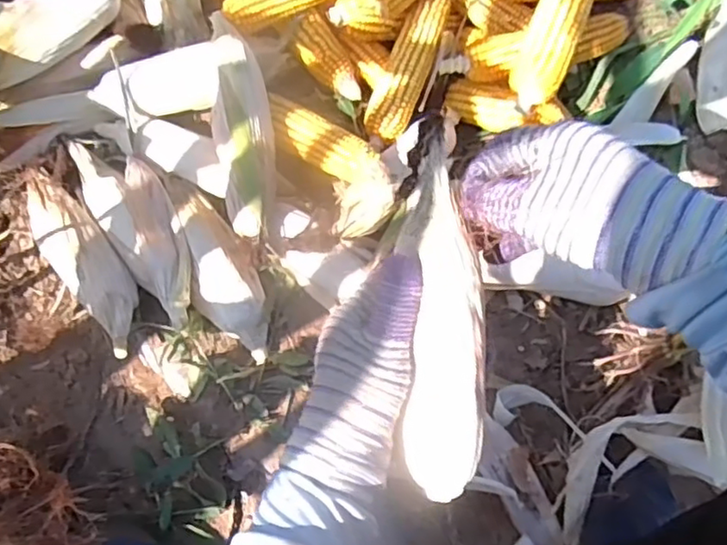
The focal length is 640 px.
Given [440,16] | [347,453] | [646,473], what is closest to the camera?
[347,453]

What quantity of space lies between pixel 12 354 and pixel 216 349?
0.742 ft

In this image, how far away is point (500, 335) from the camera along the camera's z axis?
2.406 ft

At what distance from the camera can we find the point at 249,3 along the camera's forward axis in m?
0.702

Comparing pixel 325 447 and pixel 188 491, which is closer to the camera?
pixel 325 447

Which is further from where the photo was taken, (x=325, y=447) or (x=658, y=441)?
(x=658, y=441)

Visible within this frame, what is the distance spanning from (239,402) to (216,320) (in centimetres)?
9.1

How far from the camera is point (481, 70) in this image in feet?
2.391

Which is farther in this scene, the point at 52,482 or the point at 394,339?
the point at 52,482

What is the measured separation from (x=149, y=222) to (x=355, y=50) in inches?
12.08

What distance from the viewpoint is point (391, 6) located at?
709 millimetres

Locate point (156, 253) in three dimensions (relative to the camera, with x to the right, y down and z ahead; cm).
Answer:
(-21.9, -2.0, 66.6)

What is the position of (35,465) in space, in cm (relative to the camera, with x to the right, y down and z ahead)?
(-30.3, 17.8, 56.3)

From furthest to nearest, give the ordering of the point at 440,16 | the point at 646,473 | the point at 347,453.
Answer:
the point at 440,16 → the point at 646,473 → the point at 347,453

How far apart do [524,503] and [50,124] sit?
0.663m

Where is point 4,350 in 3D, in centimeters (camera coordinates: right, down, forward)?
(-39.6, 8.6, 67.5)

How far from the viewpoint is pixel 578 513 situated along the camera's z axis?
642 mm

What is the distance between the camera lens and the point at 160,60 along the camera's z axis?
2.273 feet

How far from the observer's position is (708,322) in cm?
28.5

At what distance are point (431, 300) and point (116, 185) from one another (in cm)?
36.6

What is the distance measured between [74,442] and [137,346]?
0.391 feet

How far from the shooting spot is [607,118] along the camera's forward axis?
29.82 inches

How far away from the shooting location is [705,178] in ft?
2.332
